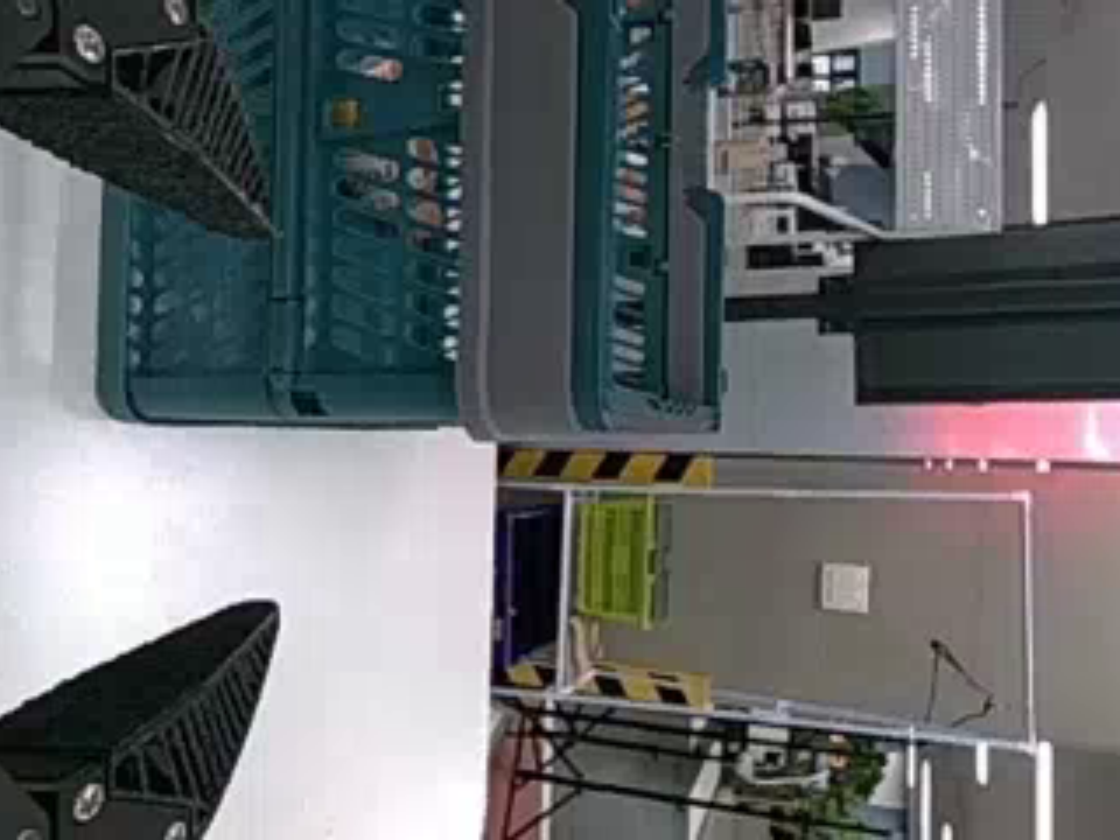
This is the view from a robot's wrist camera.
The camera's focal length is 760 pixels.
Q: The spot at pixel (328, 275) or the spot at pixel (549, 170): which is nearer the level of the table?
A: The spot at pixel (328, 275)
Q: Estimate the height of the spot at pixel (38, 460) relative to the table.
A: 0.000 meters
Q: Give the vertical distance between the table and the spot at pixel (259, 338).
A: 0.083 meters
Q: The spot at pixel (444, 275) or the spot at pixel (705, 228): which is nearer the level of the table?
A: The spot at pixel (444, 275)
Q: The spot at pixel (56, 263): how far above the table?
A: 0.000 meters
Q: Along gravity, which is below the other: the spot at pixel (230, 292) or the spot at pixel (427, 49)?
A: The spot at pixel (230, 292)
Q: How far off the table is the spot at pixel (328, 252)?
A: 0.115 meters
